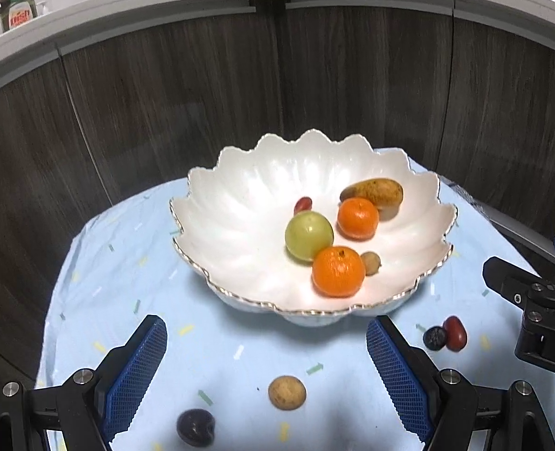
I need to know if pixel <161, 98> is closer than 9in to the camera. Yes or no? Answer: No
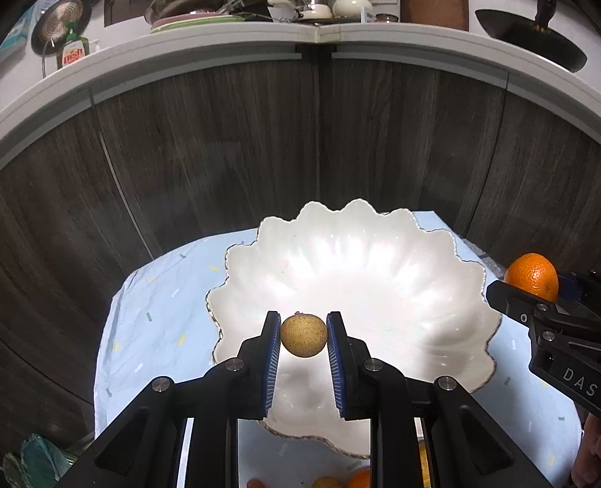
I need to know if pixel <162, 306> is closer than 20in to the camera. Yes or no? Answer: Yes
